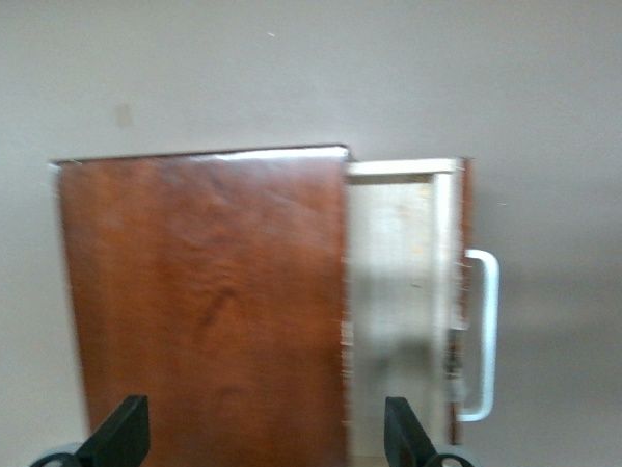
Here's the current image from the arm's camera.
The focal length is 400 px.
**Question:** As seen by the hand camera, should the hand move up or down to line up on the handle at pixel (475,413)?
**Answer:** Down.

**Question:** For alignment with the handle at pixel (475,413), would you move the gripper left or right?
**Answer:** Right.

**Question:** How far is the handle at pixel (475,413) in front of your fingers, counting only the gripper's forward direction? Use metres.
**Answer:** 0.209 meters.

